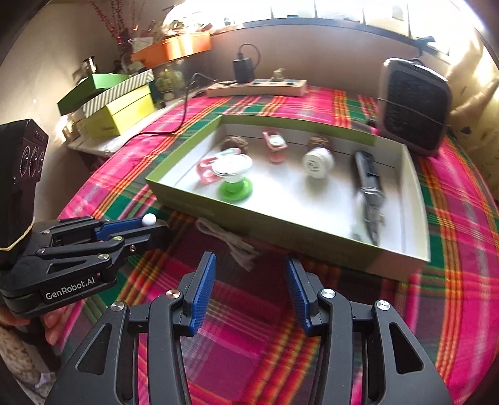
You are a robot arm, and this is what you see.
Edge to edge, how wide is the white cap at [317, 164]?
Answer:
1.1 inches
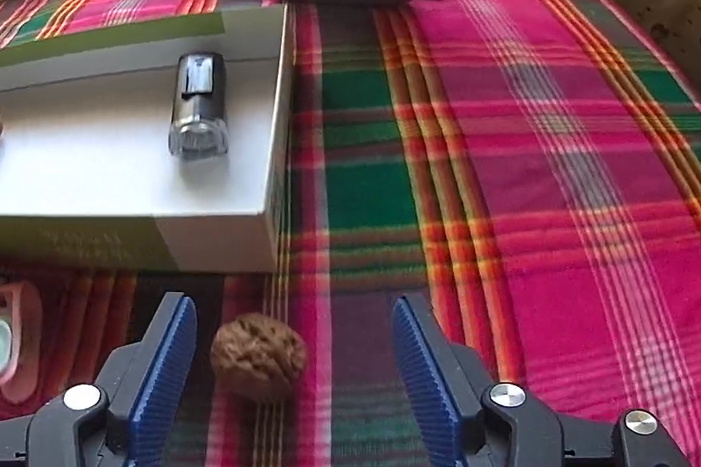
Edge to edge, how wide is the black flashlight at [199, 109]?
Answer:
1.0 inches
